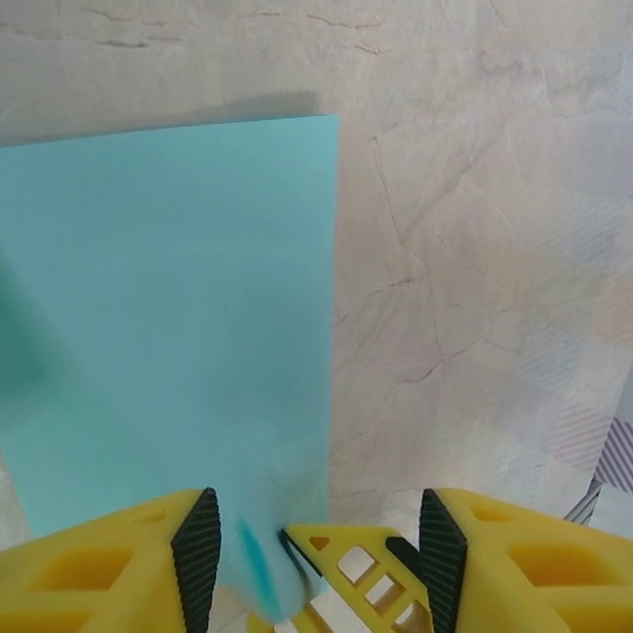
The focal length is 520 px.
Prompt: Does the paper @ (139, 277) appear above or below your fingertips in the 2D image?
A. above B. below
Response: A

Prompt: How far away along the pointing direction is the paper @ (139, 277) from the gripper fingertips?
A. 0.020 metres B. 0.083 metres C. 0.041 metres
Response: C

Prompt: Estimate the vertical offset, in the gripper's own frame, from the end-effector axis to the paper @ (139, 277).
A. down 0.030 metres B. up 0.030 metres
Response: B

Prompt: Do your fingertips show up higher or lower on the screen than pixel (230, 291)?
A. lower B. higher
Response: A

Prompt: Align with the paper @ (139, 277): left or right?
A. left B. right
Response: A

